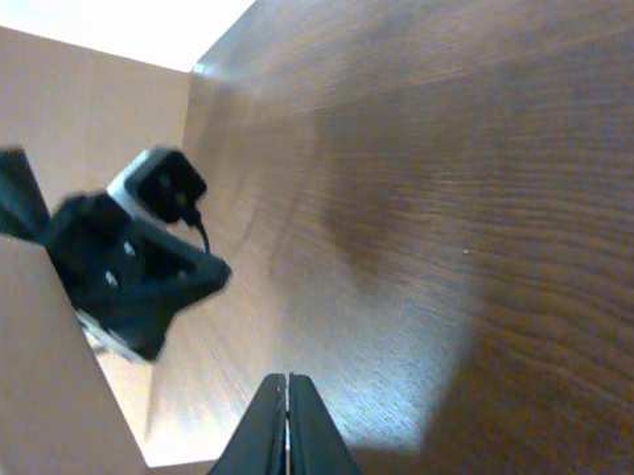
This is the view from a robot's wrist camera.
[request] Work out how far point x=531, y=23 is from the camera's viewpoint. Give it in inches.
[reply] Close to 6.4 inches.
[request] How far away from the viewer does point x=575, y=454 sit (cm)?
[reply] Approximately 13.4 centimeters.
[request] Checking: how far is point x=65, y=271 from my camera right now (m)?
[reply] Its depth is about 0.234 meters.
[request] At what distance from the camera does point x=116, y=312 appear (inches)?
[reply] I'd estimate 8.9 inches.
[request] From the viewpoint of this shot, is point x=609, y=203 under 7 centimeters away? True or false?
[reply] False.
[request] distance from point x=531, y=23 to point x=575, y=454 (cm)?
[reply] Approximately 14.8 centimeters.
